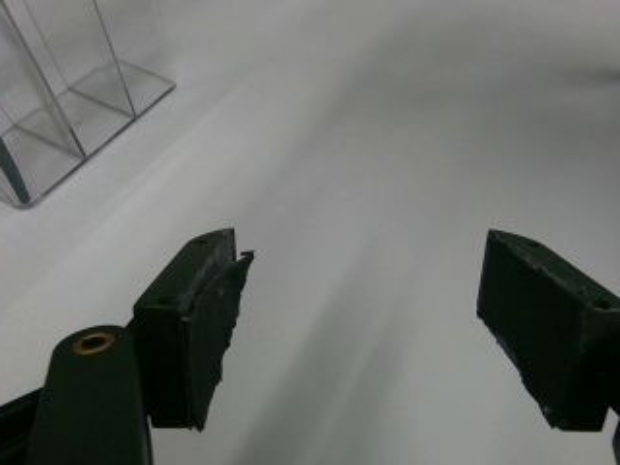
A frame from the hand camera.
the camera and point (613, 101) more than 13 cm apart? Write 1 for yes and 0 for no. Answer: 1
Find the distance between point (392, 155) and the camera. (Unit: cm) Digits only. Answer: 26.3
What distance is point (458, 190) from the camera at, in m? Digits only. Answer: 0.249
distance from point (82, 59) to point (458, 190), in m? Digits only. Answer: 0.215
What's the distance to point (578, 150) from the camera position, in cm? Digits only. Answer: 27.5
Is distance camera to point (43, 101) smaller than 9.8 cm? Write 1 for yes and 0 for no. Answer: 0
